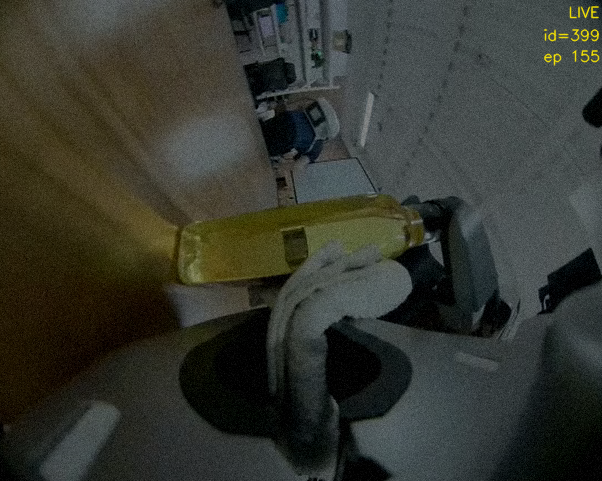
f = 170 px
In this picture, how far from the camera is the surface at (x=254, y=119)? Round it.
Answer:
41 centimetres
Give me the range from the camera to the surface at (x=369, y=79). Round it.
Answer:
255 centimetres
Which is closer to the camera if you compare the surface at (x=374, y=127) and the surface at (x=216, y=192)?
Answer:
the surface at (x=216, y=192)
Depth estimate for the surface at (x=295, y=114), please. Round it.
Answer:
118 centimetres
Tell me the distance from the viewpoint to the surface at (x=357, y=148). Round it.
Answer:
411 centimetres
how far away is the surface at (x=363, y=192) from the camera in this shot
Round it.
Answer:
175 centimetres
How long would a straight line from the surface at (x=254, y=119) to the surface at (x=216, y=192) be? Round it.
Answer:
39 centimetres
